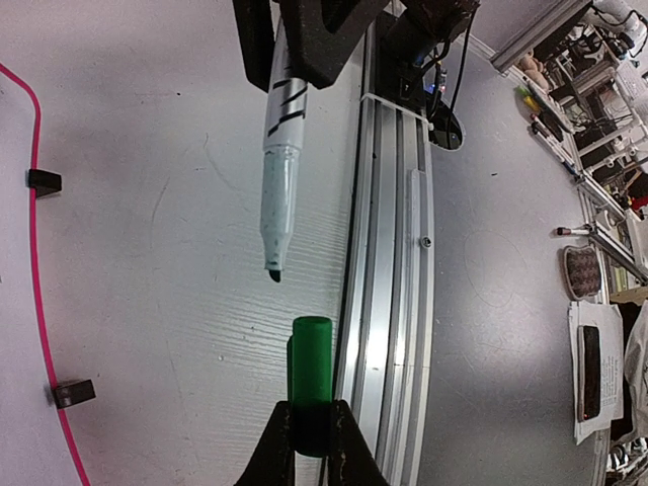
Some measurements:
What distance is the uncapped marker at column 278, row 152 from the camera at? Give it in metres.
0.079
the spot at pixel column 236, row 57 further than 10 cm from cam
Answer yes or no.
Yes
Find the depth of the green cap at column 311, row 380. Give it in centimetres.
8.6
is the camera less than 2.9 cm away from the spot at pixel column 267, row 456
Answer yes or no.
No
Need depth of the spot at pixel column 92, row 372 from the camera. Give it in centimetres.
19.8
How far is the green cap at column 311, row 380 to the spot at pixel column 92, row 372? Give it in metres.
0.202
